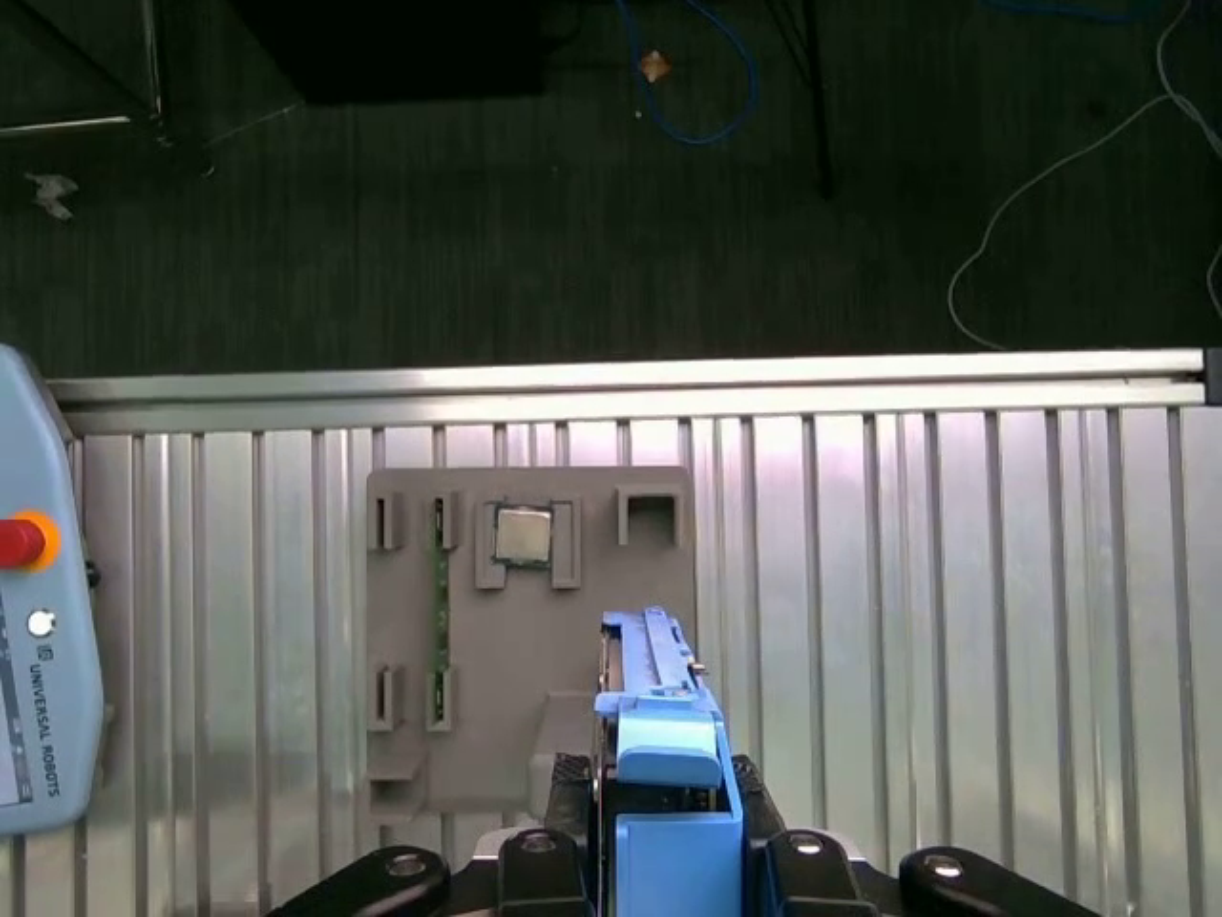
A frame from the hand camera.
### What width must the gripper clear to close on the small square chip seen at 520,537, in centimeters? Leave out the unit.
3.4

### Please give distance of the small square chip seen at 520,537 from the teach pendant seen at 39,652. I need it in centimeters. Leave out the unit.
29.4

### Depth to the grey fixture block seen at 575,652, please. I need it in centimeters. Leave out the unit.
47.3

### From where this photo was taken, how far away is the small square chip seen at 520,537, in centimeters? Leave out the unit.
46.4

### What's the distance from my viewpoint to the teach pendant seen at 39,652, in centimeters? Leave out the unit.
44.5

